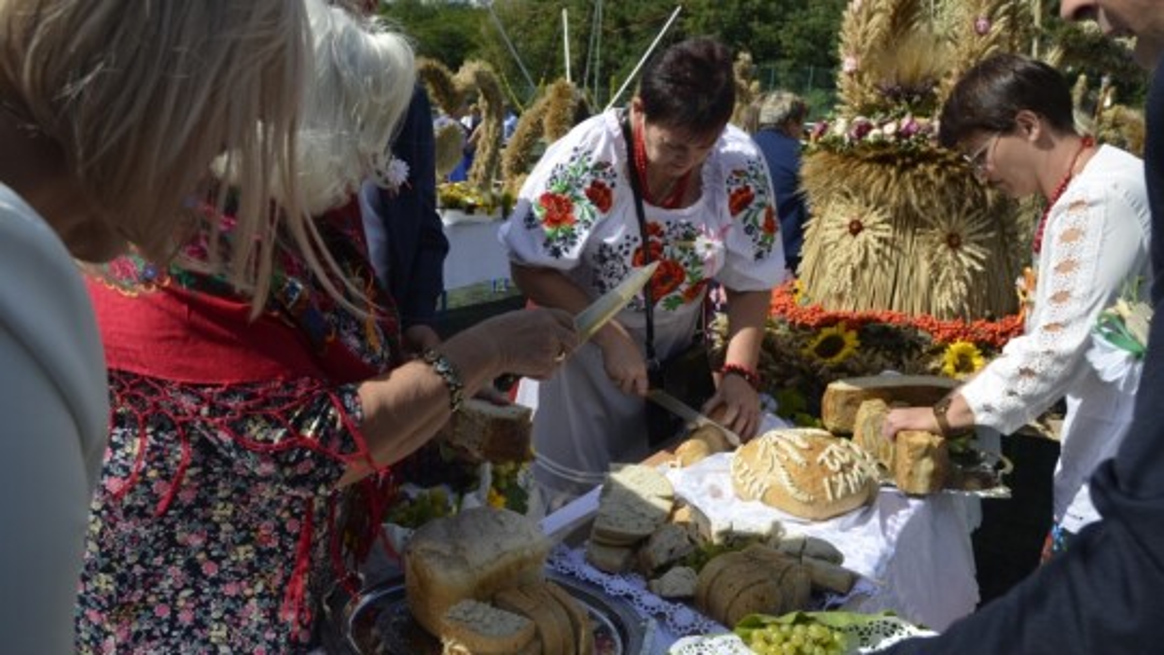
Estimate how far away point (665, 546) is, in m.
1.794
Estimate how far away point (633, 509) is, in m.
1.926
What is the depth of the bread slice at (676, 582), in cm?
168.0
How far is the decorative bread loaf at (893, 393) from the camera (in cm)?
266.8
